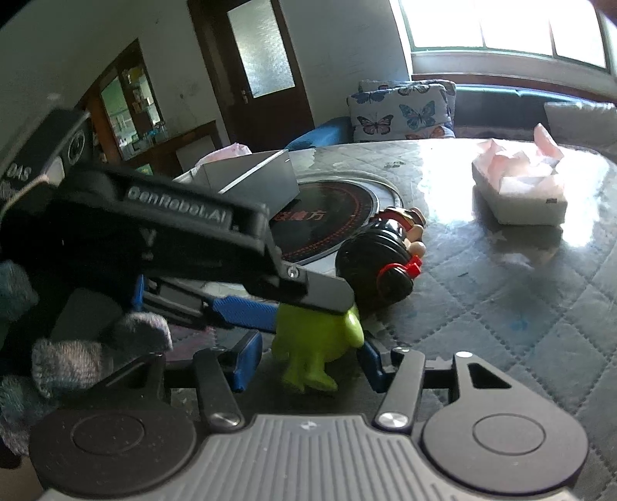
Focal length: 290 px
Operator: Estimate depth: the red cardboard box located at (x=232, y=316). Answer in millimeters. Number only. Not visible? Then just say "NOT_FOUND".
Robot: NOT_FOUND
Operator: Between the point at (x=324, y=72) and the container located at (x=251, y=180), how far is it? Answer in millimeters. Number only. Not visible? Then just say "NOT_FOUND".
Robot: 1917
